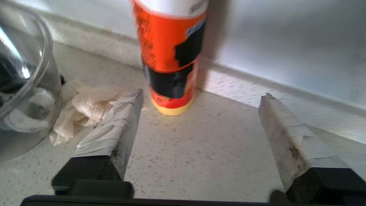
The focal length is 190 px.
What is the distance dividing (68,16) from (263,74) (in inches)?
11.04

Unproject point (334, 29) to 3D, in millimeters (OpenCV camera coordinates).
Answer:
(125, -63, 153)

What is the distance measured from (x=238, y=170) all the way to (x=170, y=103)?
0.098 meters

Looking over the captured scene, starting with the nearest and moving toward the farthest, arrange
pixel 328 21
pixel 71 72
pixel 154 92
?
pixel 328 21
pixel 154 92
pixel 71 72

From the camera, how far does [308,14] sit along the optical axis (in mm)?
152

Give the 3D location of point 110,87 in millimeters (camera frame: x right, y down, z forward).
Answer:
(-100, -26, 255)

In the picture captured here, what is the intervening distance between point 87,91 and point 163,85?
0.349ft

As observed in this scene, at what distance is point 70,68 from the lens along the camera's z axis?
0.283 metres

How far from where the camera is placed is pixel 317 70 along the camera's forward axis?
0.185 m

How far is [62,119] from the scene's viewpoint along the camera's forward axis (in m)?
0.217

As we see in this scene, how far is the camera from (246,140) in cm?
20.7

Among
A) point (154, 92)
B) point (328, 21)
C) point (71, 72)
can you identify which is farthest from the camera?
point (71, 72)

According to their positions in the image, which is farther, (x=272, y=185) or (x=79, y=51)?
(x=79, y=51)

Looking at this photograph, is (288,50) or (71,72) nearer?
(288,50)

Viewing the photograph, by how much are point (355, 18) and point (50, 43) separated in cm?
25.9

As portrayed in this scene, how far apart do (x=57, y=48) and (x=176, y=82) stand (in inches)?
9.61

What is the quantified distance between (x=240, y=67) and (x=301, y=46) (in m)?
0.063

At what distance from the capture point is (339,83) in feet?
0.611

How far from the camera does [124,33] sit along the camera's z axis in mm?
250

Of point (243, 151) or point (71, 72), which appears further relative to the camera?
point (71, 72)

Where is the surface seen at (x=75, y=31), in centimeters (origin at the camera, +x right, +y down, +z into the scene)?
(-15.8, -10.9, 27.1)

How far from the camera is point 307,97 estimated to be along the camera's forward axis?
0.212m

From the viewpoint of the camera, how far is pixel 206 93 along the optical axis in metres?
0.254
